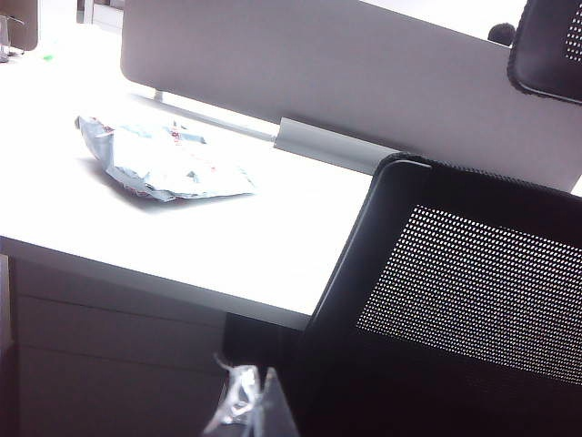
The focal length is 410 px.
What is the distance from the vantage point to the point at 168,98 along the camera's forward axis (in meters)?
1.153

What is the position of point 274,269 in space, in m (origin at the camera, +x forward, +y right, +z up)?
(0.548, -0.033, -0.066)

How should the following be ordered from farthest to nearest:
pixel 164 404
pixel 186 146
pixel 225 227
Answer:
pixel 164 404 → pixel 186 146 → pixel 225 227

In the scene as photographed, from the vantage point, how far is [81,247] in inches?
19.02

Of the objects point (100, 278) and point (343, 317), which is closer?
point (343, 317)

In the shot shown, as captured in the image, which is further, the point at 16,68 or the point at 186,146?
the point at 16,68

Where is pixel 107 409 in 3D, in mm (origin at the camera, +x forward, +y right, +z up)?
(958, -441, -438)

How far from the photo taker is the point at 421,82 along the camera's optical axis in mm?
1052

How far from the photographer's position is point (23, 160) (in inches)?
24.69

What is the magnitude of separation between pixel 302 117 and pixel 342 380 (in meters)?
0.807

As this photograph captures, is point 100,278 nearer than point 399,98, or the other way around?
point 100,278

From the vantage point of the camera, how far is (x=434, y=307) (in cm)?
38.1

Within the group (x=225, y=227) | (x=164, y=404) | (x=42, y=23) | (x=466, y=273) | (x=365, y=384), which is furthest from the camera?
(x=42, y=23)

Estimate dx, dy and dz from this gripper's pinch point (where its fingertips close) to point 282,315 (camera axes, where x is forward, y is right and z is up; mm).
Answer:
(387, -10, -74)

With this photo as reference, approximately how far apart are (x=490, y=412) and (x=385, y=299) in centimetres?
21.0

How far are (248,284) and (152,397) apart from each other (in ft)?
1.996

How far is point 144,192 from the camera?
23.76 inches

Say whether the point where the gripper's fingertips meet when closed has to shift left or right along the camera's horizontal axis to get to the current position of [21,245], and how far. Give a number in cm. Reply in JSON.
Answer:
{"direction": "left", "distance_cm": 30.4}

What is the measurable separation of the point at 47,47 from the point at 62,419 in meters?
1.034

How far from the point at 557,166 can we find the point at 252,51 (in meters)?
0.890

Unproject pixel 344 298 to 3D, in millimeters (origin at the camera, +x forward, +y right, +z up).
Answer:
(377, 42, -72)

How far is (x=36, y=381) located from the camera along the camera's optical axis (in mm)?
926

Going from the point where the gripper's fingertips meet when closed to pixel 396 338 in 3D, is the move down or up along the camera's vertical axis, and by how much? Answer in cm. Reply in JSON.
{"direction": "down", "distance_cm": 7.9}

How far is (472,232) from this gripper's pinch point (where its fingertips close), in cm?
27.4

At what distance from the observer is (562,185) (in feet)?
3.891

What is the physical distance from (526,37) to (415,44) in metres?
0.794

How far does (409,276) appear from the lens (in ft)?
1.195
